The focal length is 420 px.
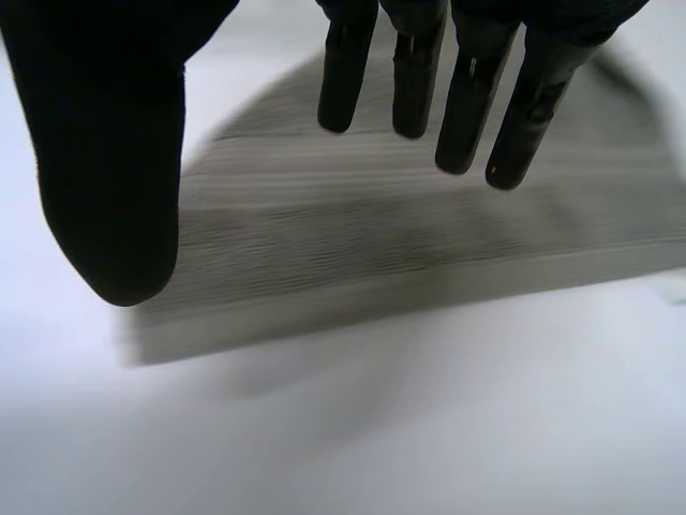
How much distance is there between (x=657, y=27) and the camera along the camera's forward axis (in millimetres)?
432

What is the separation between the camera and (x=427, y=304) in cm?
26.5

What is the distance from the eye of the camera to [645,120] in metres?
0.347
